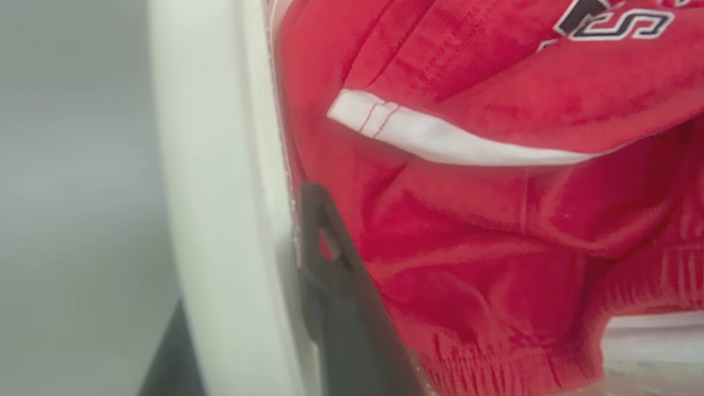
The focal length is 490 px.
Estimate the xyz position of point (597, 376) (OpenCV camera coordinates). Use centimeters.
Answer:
(9.0, 6.6, 20.0)

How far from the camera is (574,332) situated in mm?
203

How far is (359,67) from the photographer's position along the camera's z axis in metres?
0.20

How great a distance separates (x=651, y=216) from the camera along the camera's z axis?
6.86 inches

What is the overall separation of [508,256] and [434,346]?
4.5cm

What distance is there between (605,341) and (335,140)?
130 millimetres

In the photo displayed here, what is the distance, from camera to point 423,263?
0.652 ft

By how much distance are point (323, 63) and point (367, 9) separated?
0.097 feet

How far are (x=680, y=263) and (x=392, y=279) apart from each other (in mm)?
92

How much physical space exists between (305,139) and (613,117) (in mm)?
110

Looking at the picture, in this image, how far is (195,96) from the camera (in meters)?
0.06

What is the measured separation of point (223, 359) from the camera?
0.06 meters

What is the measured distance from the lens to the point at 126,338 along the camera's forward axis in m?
0.22

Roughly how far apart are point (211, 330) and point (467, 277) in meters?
0.16

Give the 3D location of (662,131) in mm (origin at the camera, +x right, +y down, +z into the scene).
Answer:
(102, -22, 175)

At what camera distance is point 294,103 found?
0.692 ft

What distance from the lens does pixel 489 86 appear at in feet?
0.60

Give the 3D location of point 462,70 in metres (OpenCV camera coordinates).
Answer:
(0.042, -0.049, 0.194)
